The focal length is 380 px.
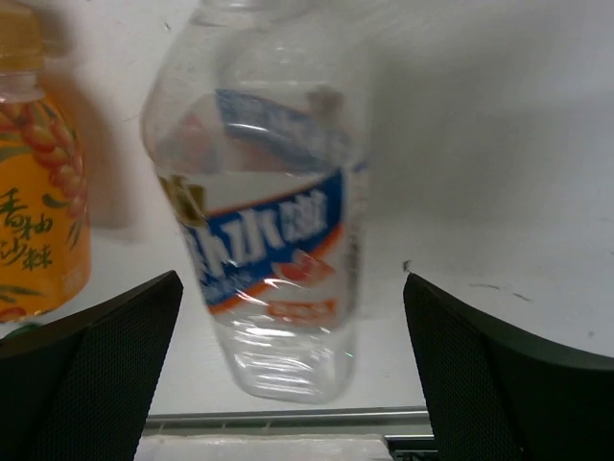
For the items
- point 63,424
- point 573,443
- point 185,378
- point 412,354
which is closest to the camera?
point 573,443

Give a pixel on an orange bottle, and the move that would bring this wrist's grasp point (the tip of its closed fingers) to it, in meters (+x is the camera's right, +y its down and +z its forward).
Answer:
(39, 221), offset (-0.093, -0.022, -0.012)

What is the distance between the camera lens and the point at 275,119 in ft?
0.450

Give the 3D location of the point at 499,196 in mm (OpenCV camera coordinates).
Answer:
(82, -17, 160)

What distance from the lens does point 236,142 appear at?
0.456 ft

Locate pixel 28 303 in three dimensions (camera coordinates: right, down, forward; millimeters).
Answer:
(-112, 27, 149)

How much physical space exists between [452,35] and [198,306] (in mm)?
212

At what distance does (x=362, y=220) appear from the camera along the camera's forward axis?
0.180m

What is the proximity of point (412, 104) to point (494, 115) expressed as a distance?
0.030 meters

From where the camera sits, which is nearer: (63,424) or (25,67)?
(63,424)

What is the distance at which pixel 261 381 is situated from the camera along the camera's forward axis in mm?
319

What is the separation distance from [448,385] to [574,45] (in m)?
0.112

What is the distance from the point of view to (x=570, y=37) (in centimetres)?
11.6

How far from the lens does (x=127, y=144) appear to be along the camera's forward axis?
0.169m

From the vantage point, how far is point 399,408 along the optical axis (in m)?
0.320

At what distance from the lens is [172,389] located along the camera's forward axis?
14.12 inches

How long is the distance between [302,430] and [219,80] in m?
0.354

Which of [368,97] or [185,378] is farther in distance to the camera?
[185,378]
